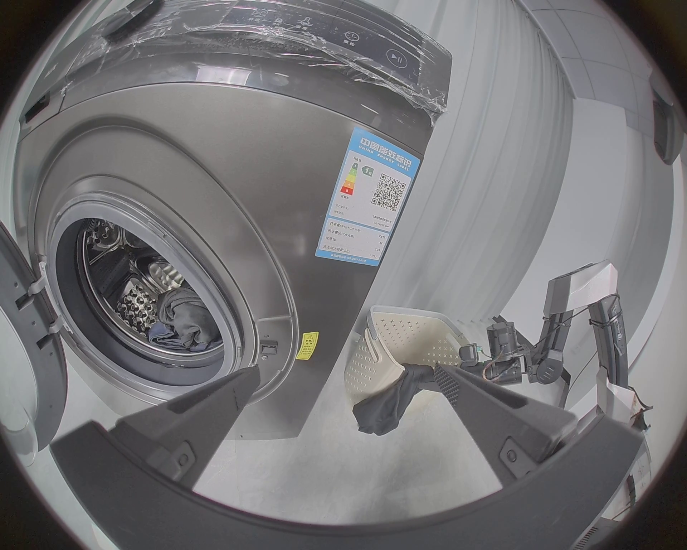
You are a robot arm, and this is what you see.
Order pixel (393, 265) and pixel (224, 178) by distance to the camera: which is closest?
=> Pixel (224, 178)
ok so pixel (373, 138) and pixel (457, 403), which one is further away from the camera in this shot
=> Pixel (373, 138)
What's the extra depth of pixel (307, 290) beyond pixel (373, 173) (centimetres)? A rough figure will do. Write numbers in words.
=> Four centimetres
Tell me the distance between the camera and pixel (304, 382). Answer in centimetres. A rough figure will do. Write numbers in words.
=> Twenty-seven centimetres
